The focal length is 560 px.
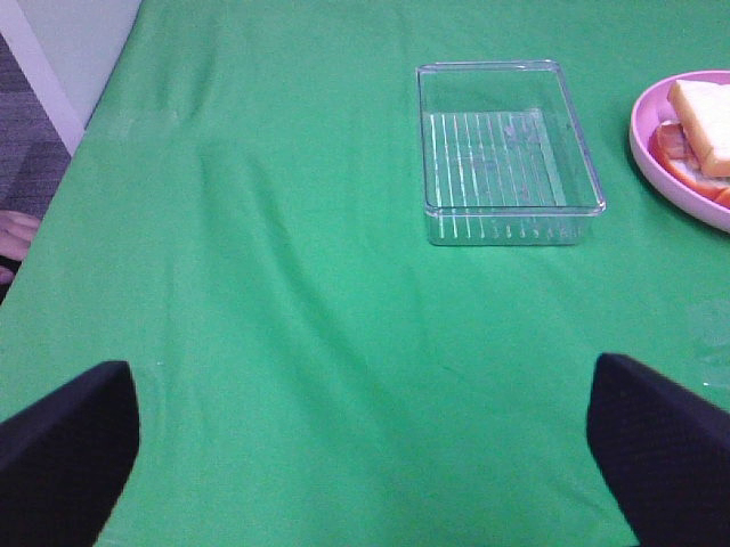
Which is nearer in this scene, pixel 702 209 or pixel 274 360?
pixel 274 360

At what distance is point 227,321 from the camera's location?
1.363ft

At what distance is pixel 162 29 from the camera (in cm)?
67.5

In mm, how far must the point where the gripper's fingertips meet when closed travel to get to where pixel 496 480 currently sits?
260

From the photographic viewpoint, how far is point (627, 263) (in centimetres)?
44.2

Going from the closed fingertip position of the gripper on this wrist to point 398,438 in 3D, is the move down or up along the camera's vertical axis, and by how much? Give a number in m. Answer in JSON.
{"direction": "down", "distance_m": 0.089}

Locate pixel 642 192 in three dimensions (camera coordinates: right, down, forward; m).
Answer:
(0.241, -0.049, 0.490)

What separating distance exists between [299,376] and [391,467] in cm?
8.7

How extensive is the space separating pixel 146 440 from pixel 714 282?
0.420 metres

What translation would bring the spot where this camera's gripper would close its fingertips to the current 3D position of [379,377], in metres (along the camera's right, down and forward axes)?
(0.011, 0.057, 0.265)

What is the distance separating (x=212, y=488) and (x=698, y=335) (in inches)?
13.50

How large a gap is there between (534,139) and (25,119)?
66.26 inches

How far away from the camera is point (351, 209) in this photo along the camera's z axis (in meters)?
0.485

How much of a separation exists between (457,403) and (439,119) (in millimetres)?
297

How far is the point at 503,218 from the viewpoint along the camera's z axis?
444 millimetres

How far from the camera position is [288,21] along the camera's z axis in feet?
2.237

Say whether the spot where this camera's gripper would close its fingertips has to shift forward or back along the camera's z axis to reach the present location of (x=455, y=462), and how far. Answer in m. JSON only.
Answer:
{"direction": "forward", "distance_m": 0.229}

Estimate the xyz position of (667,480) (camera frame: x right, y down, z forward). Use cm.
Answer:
(5.1, 3.9, 9.5)

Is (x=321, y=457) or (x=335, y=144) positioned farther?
(x=335, y=144)

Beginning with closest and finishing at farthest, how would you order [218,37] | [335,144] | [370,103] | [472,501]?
[472,501] < [335,144] < [370,103] < [218,37]

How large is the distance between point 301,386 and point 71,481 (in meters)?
0.292

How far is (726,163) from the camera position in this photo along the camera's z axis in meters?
0.450

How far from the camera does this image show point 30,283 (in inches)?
17.38

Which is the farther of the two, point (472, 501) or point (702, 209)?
point (702, 209)

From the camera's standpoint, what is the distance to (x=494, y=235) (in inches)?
17.95

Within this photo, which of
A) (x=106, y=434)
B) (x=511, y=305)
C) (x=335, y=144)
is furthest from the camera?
(x=335, y=144)

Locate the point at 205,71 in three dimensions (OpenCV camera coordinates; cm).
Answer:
(-17.2, -19.4, 61.9)
